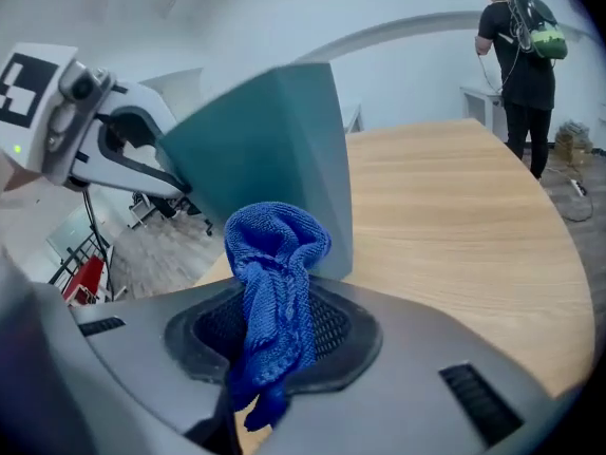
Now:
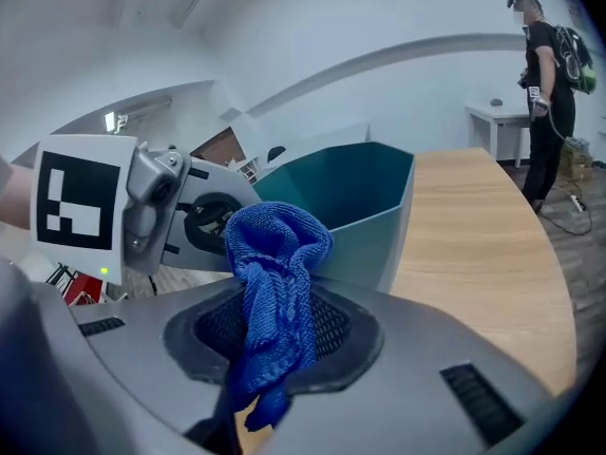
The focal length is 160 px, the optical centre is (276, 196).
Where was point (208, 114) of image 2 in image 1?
[197, 103]
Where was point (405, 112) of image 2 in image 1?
[396, 91]
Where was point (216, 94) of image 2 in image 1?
[203, 82]
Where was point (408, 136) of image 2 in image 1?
[399, 116]
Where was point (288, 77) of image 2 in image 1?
[275, 60]
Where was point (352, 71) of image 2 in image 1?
[339, 51]
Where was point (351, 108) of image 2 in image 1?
[340, 89]
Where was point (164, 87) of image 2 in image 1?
[150, 77]
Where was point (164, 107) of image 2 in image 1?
hidden
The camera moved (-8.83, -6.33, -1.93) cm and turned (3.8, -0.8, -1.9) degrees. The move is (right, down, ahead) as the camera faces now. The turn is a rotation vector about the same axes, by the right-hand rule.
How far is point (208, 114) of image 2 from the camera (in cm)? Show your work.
Same point in image 1: (197, 103)
Lens distortion: too large to triangulate
Depth ≈ 293.6 cm
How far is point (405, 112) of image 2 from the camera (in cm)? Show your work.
Same point in image 1: (396, 91)
Lens distortion: too large to triangulate
Depth ≈ 141.8 cm
